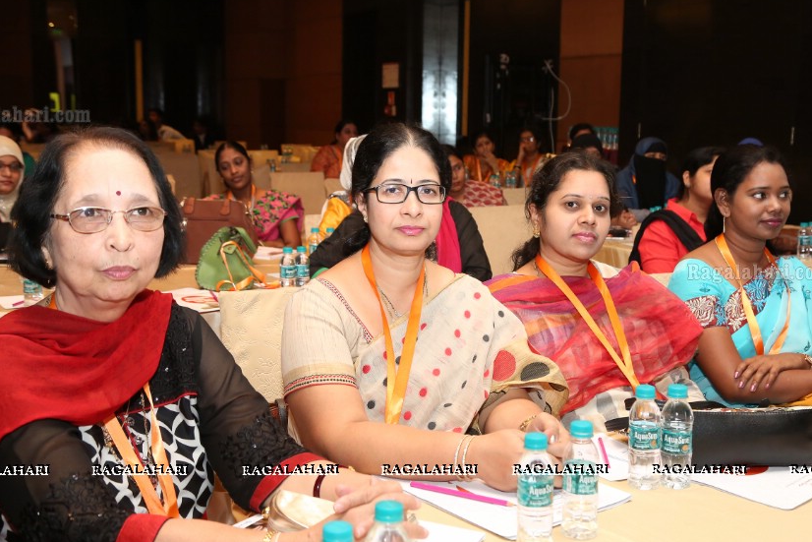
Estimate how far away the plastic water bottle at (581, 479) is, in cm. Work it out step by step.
Opposite edges: (582, 419), (578, 539)
Physical size ≈ 19.1 cm
Apparent size = √((582 − 578)² + (539 − 419)²) = 120 px
Focal length ≈ 820 px
Depth = focal length × physical size / apparent size = 820 × 19.1 / 120 = 130.5 cm
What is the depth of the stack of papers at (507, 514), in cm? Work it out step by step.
Opposite edges: (409, 492), (631, 495)
Physical size ≈ 37.7 cm
Apparent size = √((631 − 409)² + (495 − 492)²) = 222 px
Depth = focal length × physical size / apparent size = 820 × 37.7 / 222 = 139.3 cm
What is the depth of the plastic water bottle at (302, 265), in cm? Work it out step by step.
Opposite edges: (301, 245), (303, 285)
Physical size ≈ 16.0 cm
Apparent size = √((303 − 301)² + (285 − 245)²) = 40 px
Depth = focal length × physical size / apparent size = 820 × 16.0 / 40 = 328.0 cm
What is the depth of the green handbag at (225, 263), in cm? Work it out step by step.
Opposite edges: (195, 280), (263, 280)
Physical size ≈ 26.9 cm
Apparent size = 263 − 195 = 68 px
Depth = focal length × physical size / apparent size = 820 × 26.9 / 68 = 324.4 cm
